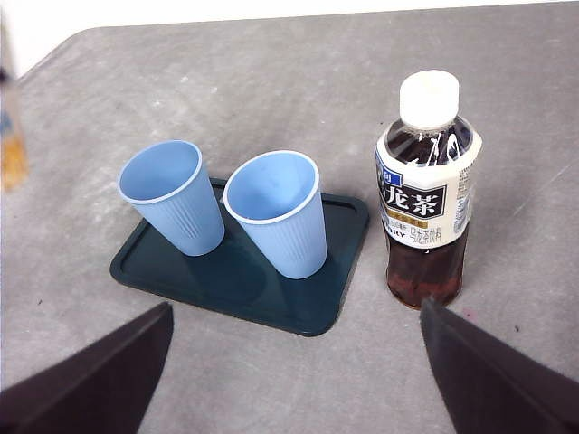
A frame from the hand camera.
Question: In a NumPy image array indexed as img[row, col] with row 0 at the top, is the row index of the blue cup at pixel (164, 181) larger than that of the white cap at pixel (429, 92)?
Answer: Yes

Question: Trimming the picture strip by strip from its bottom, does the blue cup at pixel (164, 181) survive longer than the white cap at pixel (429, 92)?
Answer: No

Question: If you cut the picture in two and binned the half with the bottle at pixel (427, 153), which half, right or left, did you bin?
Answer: Right

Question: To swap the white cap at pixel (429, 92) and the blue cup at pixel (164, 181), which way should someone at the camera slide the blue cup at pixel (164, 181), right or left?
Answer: Right

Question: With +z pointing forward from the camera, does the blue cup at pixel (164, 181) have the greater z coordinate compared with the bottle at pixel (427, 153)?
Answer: Yes

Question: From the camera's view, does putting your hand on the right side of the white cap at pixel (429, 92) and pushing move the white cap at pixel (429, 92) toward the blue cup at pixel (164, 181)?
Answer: Yes

